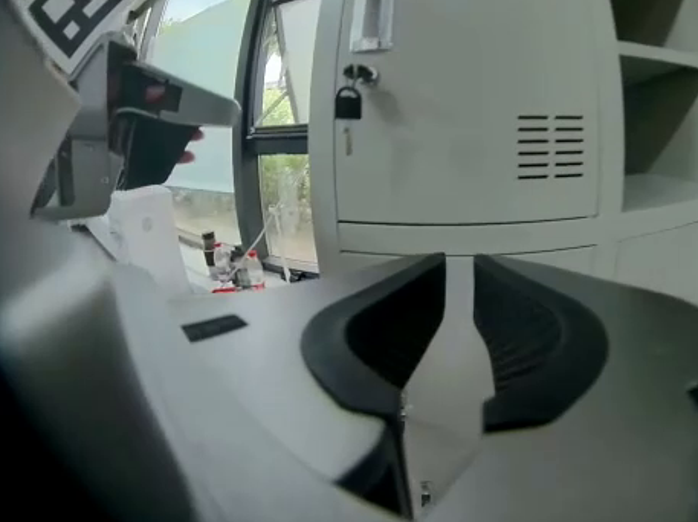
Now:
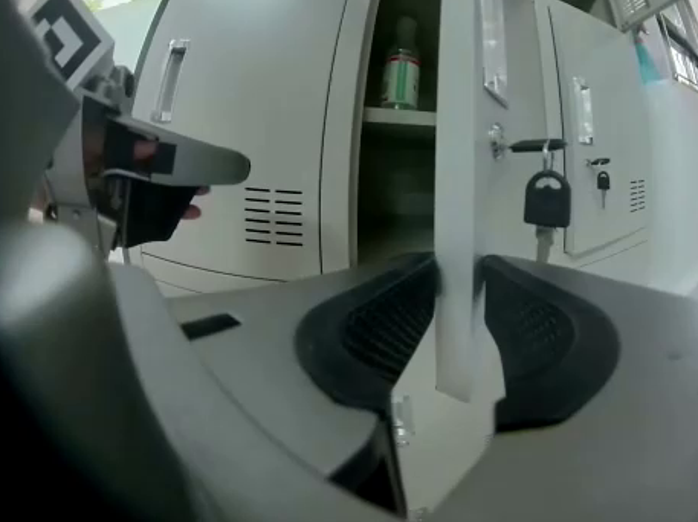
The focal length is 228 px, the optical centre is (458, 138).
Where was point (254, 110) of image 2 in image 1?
[514, 31]
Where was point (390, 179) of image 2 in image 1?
hidden
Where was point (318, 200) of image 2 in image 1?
[598, 125]
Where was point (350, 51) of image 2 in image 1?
out of view
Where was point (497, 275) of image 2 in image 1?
on the gripper
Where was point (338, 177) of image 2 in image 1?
[614, 100]
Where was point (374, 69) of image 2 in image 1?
hidden
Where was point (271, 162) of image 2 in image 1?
[546, 86]
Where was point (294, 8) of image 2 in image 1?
out of view
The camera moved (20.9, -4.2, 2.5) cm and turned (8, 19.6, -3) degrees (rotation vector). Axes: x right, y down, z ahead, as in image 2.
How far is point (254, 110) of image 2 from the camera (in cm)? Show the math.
Match in image 1: (514, 31)
Lens distortion: too large to triangulate
Depth by eye ~ 20.2 cm
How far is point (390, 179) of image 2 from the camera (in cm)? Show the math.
Match in image 1: hidden, so can't triangulate
Depth by eye ~ 63.6 cm
